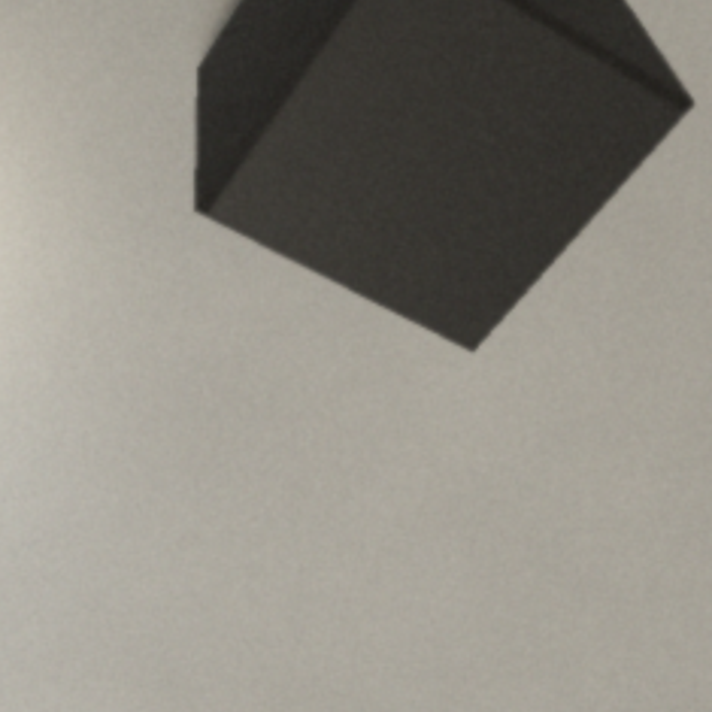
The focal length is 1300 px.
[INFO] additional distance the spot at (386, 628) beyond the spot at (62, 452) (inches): 1.1
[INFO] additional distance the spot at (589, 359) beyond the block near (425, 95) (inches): 2.4
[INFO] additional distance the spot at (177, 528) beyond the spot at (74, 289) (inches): 1.0
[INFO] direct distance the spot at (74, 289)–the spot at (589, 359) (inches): 2.6
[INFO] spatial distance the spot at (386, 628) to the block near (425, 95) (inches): 4.3
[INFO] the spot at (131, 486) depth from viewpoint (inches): 7.1
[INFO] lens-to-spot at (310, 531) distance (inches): 7.4
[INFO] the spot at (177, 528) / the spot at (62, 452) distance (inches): 0.8
